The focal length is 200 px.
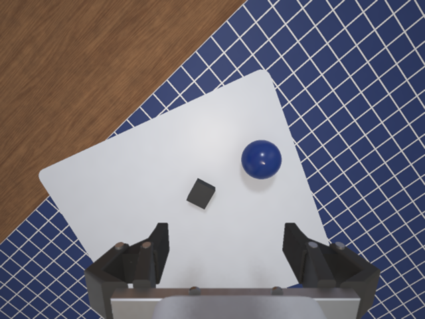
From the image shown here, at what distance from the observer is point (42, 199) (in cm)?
102.2

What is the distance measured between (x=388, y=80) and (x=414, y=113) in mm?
66

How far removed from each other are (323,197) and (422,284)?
258 millimetres

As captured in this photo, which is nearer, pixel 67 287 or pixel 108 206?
pixel 108 206

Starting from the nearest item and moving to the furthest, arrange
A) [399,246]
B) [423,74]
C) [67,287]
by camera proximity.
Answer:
[423,74], [399,246], [67,287]

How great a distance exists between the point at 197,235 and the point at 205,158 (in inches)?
5.47

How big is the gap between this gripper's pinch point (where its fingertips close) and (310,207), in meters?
0.247

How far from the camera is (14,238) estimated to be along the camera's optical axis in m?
0.354

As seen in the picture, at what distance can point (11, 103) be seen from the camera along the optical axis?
91.9 cm

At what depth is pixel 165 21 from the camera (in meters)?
0.832

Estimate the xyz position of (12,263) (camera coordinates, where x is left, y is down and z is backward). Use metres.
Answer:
(0.371, 0.193, -0.366)

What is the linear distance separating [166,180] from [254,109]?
0.588ft

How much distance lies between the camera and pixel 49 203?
13.29 inches

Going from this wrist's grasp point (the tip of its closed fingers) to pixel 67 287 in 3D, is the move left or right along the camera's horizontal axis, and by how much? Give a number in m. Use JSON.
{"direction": "left", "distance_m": 0.284}

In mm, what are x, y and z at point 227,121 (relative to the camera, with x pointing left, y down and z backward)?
(-23, -57, -301)

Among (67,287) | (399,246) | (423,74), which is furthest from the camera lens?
(67,287)

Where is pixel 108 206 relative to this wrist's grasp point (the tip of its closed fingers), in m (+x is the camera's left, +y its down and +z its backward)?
(0.186, 0.026, -0.199)

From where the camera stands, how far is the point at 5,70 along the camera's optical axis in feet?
2.909

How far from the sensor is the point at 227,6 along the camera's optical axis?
81.5 cm

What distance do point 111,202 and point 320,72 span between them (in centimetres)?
38.4

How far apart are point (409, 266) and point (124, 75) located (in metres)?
1.074

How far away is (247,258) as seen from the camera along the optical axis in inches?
13.91

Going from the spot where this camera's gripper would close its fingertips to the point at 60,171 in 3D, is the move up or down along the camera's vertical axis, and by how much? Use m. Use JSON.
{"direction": "up", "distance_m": 0.035}

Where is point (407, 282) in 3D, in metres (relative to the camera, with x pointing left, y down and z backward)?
(-0.354, 0.222, -0.358)

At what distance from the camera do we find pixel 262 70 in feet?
0.932

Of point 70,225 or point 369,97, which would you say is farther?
point 70,225
